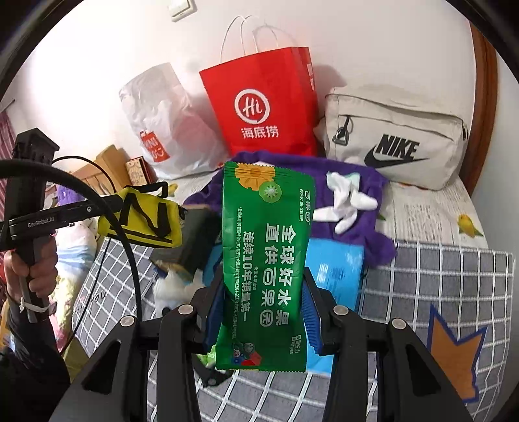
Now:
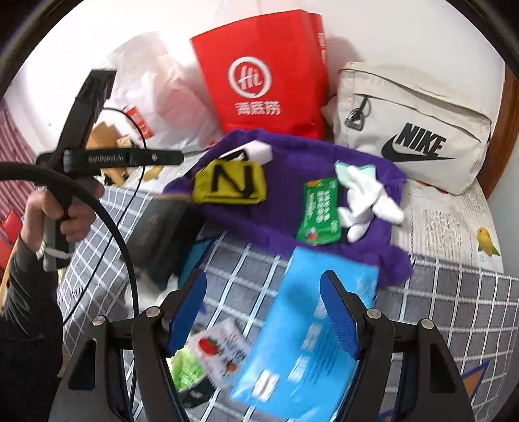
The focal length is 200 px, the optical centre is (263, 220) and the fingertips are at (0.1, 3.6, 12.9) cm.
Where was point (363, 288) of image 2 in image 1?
[353, 268]
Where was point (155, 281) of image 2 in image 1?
[183, 278]
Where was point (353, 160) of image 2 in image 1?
[341, 170]
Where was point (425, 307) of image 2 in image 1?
[411, 280]
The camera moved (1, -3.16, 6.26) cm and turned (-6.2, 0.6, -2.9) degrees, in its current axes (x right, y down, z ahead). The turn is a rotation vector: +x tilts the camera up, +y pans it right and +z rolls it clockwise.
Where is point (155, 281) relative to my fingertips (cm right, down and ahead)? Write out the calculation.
Match in image 1: (183, 278)
Lens distortion: too large to triangulate
Depth by eye ≈ 21.5 cm
Right of the camera ≈ -13.4 cm
Down from the camera ≈ 7.5 cm
Offset = (right, down, depth) - fingertips = (-13.4, 7.5, 21.5) - (0.1, 3.6, 12.9) = (-13.5, 3.9, 8.6) cm
Between the fingers? no
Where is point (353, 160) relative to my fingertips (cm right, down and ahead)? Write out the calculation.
Match in image 1: (341, 170)
Lens distortion: too large to triangulate
Depth by eye ≈ 30.1 cm
Right of the camera ≈ 15.0 cm
Down from the camera ≈ -10.2 cm
Offset = (right, down, depth) - fingertips = (15.0, -10.2, 30.1) - (0.1, 3.6, 12.9) = (14.9, -13.8, 17.2) cm
Between the fingers? no
